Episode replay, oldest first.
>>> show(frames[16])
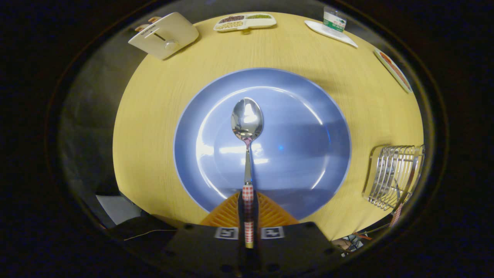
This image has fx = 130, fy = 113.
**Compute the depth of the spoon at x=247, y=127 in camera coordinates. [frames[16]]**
14.4 centimetres

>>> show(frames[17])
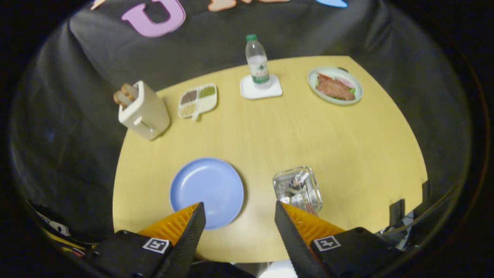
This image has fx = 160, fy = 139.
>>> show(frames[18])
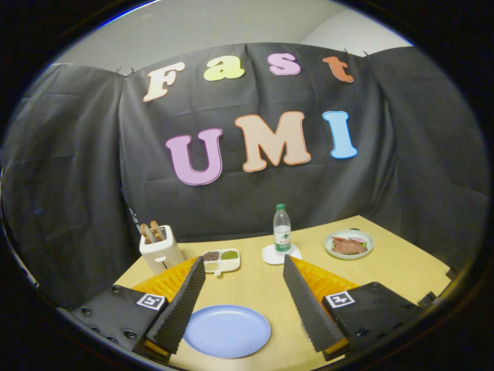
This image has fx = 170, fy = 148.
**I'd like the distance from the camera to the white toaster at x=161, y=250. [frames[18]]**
43.2 centimetres

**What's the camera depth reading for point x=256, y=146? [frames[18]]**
77.4 centimetres

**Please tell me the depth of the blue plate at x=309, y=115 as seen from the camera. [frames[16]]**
13.6 centimetres

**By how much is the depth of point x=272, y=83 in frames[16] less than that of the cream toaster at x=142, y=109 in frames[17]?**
27.1 centimetres

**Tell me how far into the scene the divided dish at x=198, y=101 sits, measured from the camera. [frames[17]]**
55.4 centimetres

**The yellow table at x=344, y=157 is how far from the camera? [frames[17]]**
33.5 centimetres

